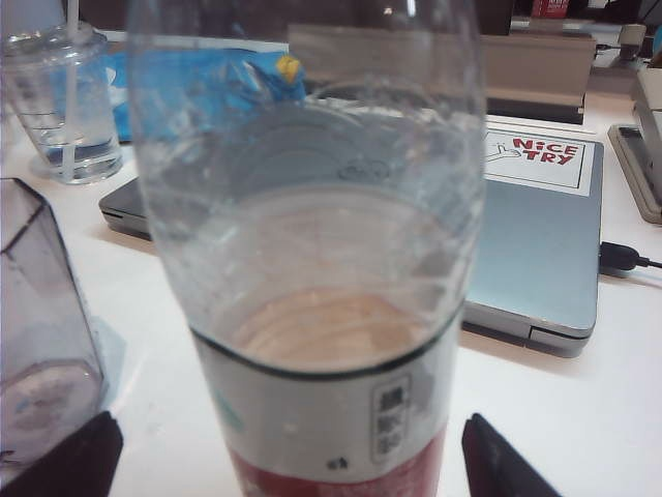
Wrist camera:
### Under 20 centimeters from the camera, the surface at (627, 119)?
no

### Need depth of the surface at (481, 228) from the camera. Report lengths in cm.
29.0 centimeters

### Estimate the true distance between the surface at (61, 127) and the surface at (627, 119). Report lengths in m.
0.511 meters

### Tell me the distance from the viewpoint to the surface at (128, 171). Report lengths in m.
0.422 meters

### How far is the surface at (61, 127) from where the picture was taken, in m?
0.372 meters

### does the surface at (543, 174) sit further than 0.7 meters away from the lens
no

